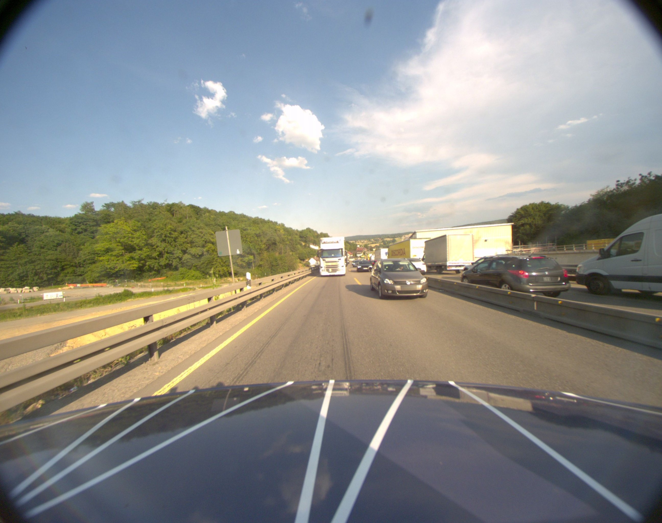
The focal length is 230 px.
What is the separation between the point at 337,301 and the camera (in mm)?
9384

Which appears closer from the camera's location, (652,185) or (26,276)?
(652,185)

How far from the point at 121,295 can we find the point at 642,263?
93.6 m

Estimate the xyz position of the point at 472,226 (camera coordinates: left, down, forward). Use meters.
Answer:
(-36.93, -9.87, 61.18)

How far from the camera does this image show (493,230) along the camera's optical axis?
6124 cm

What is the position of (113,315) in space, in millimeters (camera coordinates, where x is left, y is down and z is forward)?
(36939, 8641, 39313)

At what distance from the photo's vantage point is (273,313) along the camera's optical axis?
762 centimetres

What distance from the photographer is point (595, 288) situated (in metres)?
8.30

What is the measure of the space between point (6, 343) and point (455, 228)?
82247mm

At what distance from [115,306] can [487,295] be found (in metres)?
69.3

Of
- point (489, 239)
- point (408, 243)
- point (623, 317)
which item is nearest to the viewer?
point (623, 317)

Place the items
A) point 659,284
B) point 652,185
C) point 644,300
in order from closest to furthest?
point 659,284, point 644,300, point 652,185

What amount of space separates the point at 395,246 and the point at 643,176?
86.6 meters

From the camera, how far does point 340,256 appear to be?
925 inches

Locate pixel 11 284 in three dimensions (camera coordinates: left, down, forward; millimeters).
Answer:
(108878, 6840, 78801)

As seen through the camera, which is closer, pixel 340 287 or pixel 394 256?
pixel 340 287

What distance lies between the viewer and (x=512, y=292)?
25.8 ft

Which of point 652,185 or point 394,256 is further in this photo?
point 652,185

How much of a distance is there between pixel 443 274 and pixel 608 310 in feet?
51.0

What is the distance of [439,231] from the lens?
6209 cm

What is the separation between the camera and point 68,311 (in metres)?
47.9

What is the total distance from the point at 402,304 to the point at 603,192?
382 ft

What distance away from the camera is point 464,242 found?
19103 millimetres
